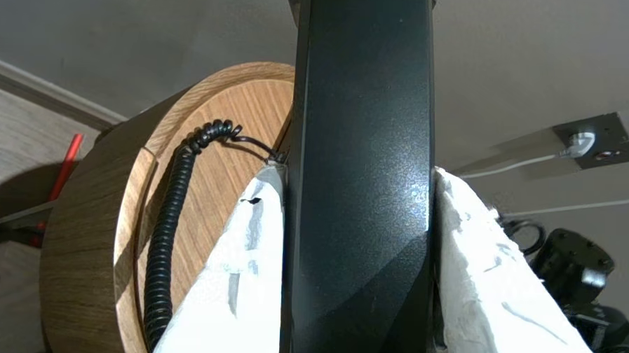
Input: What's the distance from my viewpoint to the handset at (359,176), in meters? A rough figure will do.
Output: 0.10 m.
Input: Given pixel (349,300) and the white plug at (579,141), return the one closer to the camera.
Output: I'd say pixel (349,300).
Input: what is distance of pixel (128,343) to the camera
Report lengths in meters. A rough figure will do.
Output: Close to 0.30 m.
